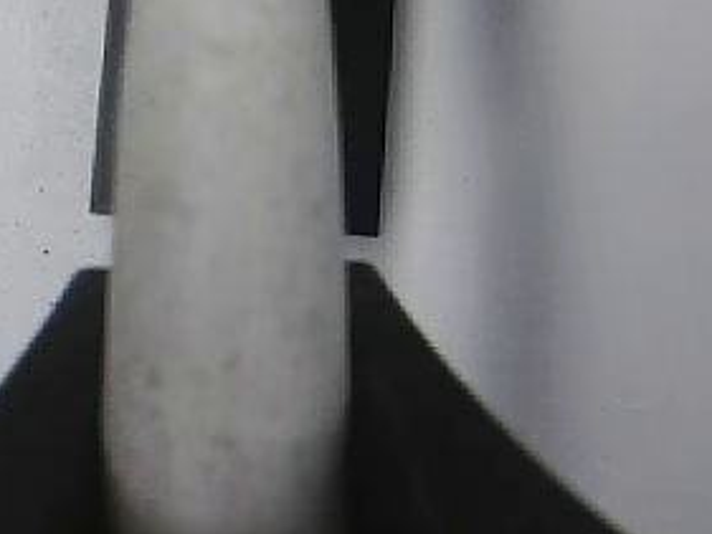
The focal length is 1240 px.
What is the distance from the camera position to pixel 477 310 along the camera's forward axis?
34.3 cm

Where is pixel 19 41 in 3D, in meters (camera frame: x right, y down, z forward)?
(-0.093, -0.062, 0.332)

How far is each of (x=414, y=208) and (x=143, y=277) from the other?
250 mm

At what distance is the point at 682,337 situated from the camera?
0.346 meters

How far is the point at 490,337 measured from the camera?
1.127 ft

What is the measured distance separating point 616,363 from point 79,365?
0.870 ft

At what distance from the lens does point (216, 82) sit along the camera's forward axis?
0.093 meters

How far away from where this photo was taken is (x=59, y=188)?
335 millimetres

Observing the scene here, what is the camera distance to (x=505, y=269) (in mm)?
342

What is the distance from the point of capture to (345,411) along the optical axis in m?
0.095

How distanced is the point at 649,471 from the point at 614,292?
0.048 metres

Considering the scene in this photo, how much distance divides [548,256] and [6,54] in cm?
15.8

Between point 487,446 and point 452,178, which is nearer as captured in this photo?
point 487,446

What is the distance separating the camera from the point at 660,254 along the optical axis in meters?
0.344

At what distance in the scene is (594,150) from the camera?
1.119 feet

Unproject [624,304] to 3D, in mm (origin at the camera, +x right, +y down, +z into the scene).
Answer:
(71, 9, 344)

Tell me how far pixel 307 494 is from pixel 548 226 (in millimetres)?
256

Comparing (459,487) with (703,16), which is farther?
(703,16)

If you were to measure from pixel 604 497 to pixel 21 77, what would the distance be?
193mm

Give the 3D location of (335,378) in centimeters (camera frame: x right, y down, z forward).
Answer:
(-0.2, 0.8, 9.7)

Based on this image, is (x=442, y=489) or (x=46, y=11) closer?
(x=442, y=489)
